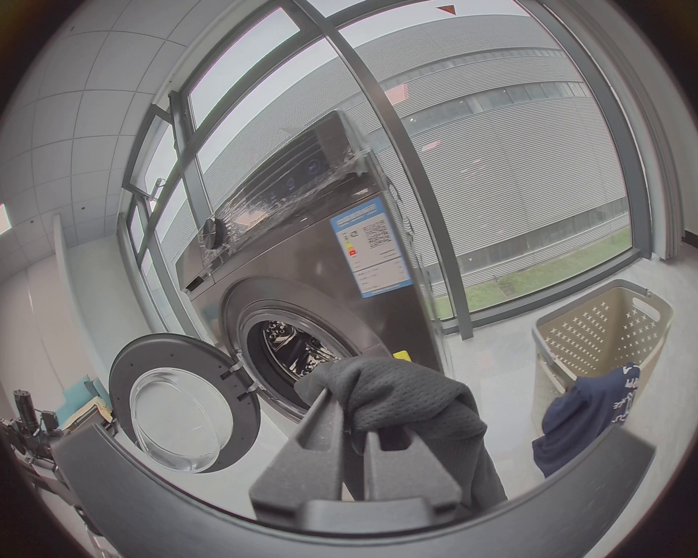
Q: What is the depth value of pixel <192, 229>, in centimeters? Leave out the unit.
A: 129.6
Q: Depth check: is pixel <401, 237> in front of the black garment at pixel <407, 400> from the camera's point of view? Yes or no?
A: No
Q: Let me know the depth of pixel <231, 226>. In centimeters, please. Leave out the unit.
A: 28.3
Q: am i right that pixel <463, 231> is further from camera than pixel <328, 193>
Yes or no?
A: Yes
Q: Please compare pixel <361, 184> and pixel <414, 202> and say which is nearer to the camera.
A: pixel <361, 184>
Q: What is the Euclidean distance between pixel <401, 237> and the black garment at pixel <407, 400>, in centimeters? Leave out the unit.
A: 18.1
